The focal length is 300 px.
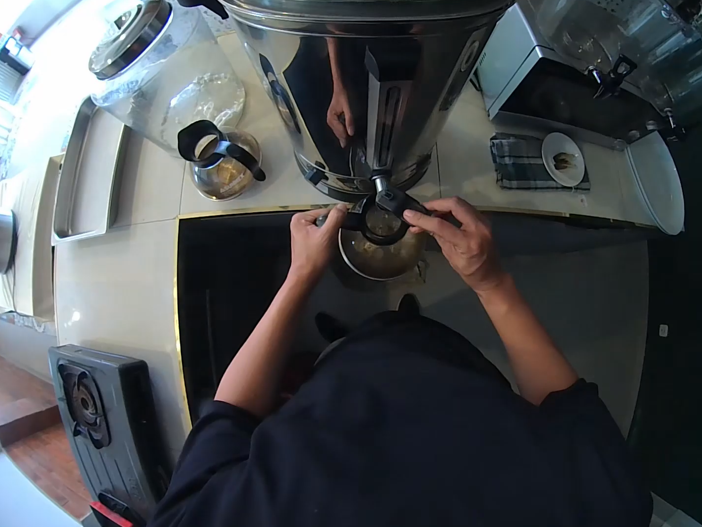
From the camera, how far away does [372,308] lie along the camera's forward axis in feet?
4.941

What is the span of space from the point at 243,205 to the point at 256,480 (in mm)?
604

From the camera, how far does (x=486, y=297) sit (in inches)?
15.37

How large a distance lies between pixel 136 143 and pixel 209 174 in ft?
1.201

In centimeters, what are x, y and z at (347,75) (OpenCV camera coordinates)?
(-0.6, -21.0, 29.1)

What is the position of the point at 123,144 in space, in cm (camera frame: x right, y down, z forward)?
(-66.7, -35.5, 64.9)

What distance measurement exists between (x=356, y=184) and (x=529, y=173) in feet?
1.356

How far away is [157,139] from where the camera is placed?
2.127 feet

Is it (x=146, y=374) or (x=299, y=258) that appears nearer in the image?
(x=299, y=258)

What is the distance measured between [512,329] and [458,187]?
0.358 meters

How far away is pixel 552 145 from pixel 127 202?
1117 millimetres

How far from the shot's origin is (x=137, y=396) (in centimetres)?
54.1

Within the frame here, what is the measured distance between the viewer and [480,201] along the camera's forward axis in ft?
2.052

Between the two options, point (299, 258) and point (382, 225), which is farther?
point (382, 225)

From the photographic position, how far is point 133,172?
65.2 cm

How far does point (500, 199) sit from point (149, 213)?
2.791 ft

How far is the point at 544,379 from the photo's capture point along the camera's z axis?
0.339 m

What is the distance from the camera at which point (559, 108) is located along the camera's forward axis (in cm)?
57.8

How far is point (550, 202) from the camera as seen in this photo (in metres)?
0.613

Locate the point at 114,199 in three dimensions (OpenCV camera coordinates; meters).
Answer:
(-0.670, -0.190, 0.651)
